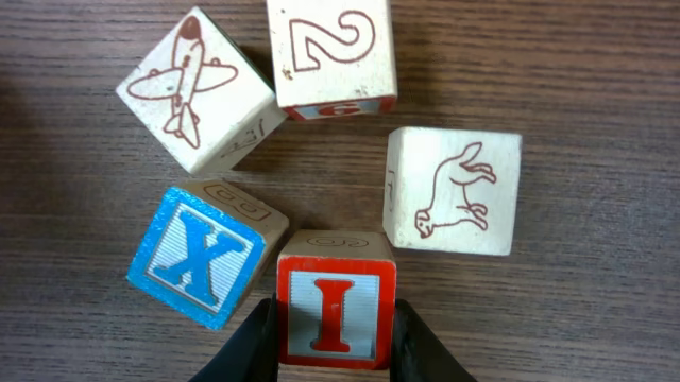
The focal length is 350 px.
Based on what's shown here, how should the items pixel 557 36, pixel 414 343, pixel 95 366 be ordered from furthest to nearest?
pixel 95 366 > pixel 557 36 > pixel 414 343

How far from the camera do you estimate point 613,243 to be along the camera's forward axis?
0.11m

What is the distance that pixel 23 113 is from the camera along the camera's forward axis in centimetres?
12.0

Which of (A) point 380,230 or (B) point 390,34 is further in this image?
(A) point 380,230

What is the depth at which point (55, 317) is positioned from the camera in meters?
0.13

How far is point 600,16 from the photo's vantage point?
0.10 meters

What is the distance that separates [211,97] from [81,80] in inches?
2.67

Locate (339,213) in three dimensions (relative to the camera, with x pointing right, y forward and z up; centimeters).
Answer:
(0.1, 11.6, -0.8)

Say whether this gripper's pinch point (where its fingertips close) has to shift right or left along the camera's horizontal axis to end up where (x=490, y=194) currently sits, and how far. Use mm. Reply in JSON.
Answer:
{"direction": "right", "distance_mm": 37}

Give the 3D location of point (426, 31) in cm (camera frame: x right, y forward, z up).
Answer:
(2.8, 10.9, 5.0)

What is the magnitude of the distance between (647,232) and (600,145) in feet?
0.11

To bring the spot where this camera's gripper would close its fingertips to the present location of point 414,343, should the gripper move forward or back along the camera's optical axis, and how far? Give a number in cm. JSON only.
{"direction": "back", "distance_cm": 2.7}

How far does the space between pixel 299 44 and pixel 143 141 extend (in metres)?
0.07

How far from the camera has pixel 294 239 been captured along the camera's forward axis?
102 millimetres

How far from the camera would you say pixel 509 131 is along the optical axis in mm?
110

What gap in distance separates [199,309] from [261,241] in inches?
0.97

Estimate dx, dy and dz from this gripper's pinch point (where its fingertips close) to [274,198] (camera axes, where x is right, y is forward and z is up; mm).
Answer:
(-21, 22, 32)

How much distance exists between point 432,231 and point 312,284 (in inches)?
1.25

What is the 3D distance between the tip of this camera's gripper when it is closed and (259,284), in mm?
36

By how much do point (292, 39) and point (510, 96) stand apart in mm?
71

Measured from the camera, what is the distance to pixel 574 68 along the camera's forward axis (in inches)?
4.22

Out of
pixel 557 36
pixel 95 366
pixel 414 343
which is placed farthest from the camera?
pixel 95 366

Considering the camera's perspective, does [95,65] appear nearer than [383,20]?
No

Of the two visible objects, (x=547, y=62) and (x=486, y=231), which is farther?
(x=547, y=62)

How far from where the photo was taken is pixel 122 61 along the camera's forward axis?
0.12 meters

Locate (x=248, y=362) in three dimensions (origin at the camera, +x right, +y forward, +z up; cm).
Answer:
(-1.6, 6.1, -3.0)

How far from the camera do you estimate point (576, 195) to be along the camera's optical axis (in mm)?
111
